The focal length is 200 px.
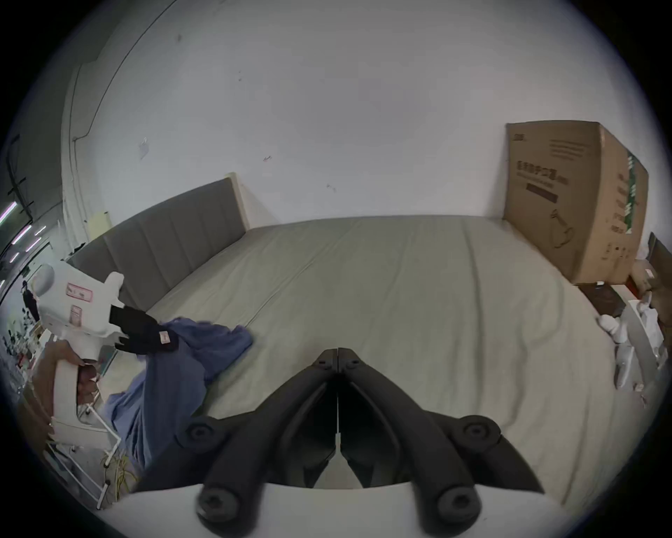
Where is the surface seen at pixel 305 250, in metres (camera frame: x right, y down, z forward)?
(-0.112, -0.069, 0.731)

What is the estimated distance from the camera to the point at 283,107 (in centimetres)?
77.0

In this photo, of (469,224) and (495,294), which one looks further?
(469,224)

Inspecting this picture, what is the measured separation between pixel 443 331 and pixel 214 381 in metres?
0.45

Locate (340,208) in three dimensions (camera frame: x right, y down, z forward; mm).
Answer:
(25, -318, 1012)

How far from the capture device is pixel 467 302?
0.38 meters

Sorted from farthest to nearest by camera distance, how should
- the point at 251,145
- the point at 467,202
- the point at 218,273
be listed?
the point at 251,145, the point at 467,202, the point at 218,273

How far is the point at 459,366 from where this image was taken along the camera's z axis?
261 mm

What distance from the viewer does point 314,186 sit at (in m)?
0.98

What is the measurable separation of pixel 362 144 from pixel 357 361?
96.3cm

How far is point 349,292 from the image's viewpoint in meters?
0.48

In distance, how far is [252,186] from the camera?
1.05 metres

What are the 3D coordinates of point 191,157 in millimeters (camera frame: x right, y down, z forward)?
(-1018, -789, 1010)

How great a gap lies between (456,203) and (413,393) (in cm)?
92.2

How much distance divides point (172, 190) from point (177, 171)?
0.19 meters

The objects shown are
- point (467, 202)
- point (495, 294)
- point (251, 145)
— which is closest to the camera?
point (495, 294)

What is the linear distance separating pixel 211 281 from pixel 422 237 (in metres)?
0.79

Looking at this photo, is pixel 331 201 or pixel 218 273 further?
pixel 331 201

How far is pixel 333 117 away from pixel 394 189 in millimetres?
464

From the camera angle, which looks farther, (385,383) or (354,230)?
(354,230)

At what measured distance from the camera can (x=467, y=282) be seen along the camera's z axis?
1.414 ft

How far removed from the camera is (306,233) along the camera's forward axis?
89.8 cm

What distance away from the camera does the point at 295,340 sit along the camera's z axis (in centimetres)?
37.2
